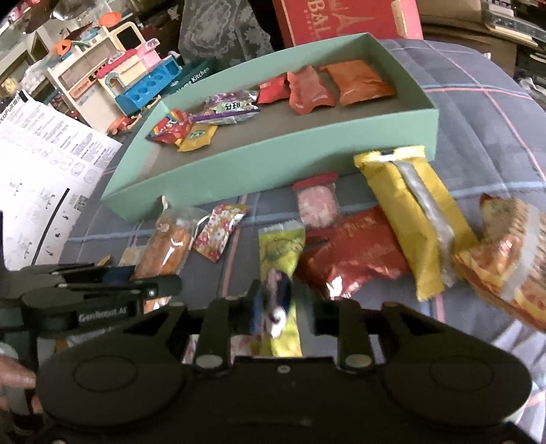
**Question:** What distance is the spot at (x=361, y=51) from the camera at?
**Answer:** Around 30.8 cm

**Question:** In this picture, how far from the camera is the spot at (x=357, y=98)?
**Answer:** Around 26.3 cm

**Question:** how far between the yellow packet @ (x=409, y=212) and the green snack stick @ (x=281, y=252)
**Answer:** Around 9.0 cm

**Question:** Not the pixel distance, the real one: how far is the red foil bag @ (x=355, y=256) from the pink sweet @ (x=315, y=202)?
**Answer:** Around 6.5 cm

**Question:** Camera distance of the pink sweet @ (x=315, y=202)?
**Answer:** Around 20.5 cm

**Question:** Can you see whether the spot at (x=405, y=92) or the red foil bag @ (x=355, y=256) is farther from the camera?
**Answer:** The spot at (x=405, y=92)

